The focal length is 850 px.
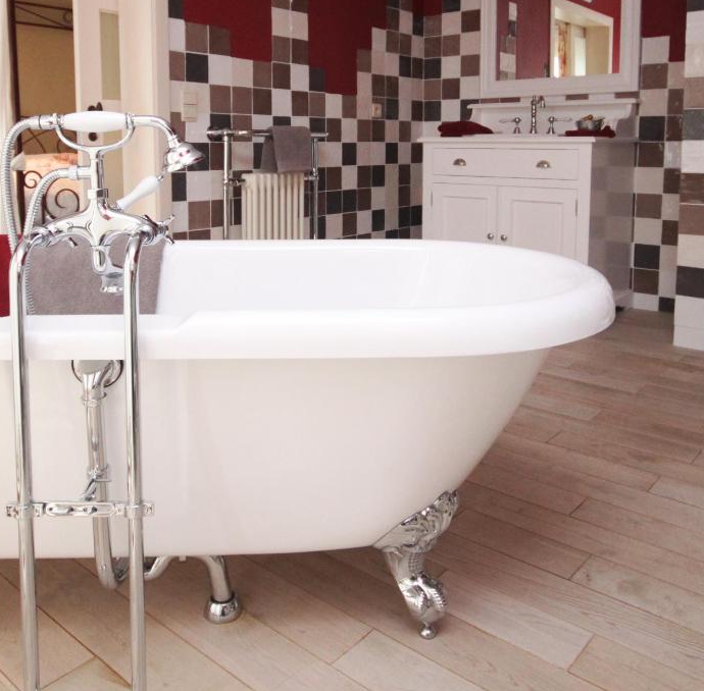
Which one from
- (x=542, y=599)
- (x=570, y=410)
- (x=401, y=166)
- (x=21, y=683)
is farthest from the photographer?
(x=401, y=166)

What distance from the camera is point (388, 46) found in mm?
4626

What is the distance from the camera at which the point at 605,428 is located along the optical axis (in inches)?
103

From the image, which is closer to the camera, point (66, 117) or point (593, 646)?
point (66, 117)

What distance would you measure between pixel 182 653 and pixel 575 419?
5.24 feet

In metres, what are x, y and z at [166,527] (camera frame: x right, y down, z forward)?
(-0.31, 0.31, 1.44)

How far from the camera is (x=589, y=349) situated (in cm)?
357

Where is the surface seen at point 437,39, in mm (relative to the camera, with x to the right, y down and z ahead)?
(483, -1738, 4794)

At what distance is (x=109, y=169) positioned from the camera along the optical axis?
351 centimetres

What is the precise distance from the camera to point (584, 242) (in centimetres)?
378

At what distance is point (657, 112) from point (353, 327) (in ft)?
11.1

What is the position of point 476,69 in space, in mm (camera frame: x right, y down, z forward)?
(685, -1512, 4635)

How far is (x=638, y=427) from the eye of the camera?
2.62 metres

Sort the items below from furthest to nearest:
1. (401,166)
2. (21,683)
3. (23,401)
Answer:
(401,166)
(21,683)
(23,401)

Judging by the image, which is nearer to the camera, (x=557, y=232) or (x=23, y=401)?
(x=23, y=401)

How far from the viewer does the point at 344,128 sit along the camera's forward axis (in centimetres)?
440

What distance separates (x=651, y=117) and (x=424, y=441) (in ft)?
10.6

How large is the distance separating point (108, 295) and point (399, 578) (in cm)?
87

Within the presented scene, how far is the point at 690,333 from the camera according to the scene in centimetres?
354

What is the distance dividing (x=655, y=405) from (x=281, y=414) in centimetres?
186

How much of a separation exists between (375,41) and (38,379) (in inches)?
144

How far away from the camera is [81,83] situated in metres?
3.31

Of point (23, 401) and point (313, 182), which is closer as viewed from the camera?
point (23, 401)
